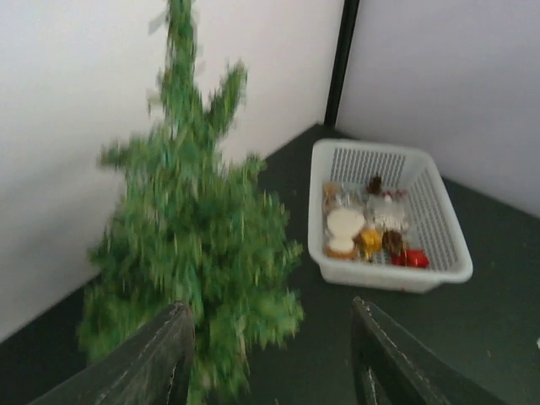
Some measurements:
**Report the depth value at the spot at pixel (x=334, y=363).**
around 51.0 cm

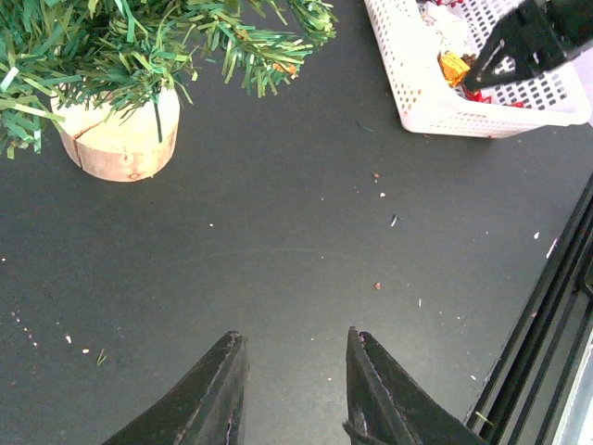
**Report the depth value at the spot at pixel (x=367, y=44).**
around 50.6 cm

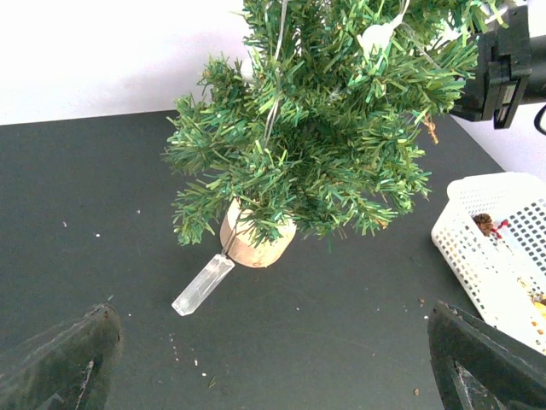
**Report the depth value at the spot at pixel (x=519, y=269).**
around 60.2 cm

